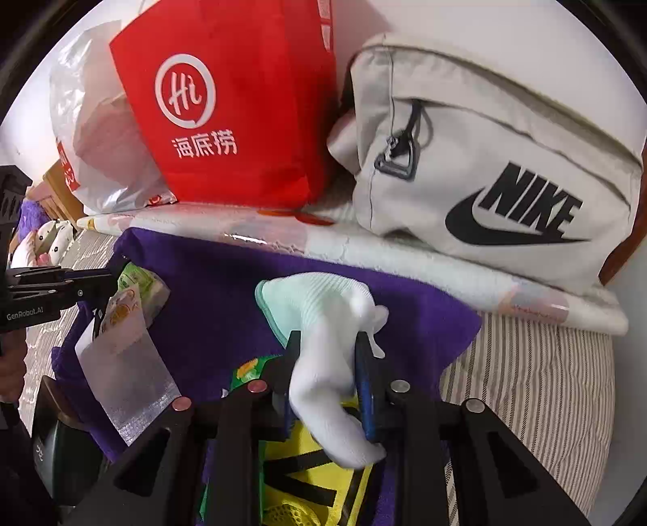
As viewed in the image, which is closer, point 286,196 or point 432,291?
point 432,291

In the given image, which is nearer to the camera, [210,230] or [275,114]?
[275,114]

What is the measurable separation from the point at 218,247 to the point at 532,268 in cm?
27.0

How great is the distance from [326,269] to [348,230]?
5.0 centimetres

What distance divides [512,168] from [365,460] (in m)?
0.192

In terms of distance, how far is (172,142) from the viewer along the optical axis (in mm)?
214

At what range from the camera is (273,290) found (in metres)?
0.131

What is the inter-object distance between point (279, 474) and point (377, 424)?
0.283 ft

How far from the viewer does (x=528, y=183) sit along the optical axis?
127 millimetres

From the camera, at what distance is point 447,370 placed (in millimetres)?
166

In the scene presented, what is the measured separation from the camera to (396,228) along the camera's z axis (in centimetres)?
19.5

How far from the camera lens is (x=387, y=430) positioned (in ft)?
0.206

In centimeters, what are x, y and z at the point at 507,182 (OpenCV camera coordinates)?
(12.7, -6.6, 13.5)

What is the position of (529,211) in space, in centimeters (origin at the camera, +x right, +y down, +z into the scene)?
(15.0, -4.8, 13.6)

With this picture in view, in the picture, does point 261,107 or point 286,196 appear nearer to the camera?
point 261,107

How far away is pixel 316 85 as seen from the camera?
0.577 feet

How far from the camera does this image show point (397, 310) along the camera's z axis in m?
0.161
